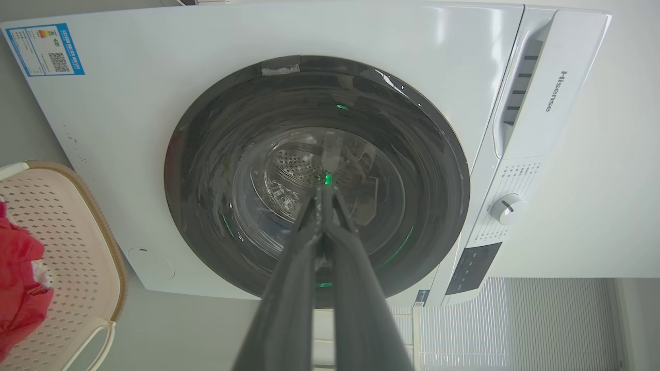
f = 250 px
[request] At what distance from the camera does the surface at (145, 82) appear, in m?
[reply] 0.372m.
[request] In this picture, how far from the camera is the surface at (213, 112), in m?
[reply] 0.357m.
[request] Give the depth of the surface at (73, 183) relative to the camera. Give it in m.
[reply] 0.361m.
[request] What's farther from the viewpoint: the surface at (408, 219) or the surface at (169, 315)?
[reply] The surface at (169, 315).
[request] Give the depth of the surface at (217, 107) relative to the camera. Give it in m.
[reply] 0.353m.
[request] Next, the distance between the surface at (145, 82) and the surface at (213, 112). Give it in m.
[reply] 0.124m.
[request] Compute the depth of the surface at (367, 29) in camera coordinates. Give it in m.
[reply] 0.316m.
